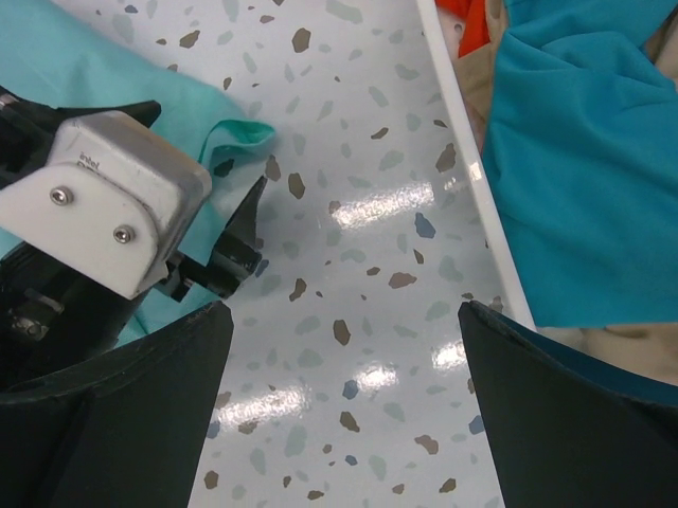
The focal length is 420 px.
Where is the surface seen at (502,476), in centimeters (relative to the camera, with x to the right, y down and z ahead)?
(4.2, 5.8, 11.1)

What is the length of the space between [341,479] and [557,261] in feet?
0.76

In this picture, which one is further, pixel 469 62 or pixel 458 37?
pixel 458 37

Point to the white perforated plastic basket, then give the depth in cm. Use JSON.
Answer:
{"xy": [476, 175], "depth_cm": 22.4}

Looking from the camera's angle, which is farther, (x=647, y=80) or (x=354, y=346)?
(x=354, y=346)

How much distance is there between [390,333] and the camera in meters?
0.32

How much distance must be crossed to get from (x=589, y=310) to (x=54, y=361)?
0.27m

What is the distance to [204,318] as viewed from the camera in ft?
0.41

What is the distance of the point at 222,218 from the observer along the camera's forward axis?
333 millimetres

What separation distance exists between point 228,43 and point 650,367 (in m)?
0.37

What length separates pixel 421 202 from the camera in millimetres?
315

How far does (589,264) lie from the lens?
23.1 centimetres

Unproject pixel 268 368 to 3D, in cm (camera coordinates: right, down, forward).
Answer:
(-6.3, 8.7, 33.3)

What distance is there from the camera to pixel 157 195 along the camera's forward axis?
0.12 meters

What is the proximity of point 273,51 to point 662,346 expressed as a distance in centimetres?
33.1

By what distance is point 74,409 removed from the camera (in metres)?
0.07

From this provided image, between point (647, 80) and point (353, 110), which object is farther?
point (353, 110)

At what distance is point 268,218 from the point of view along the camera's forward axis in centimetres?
32.9
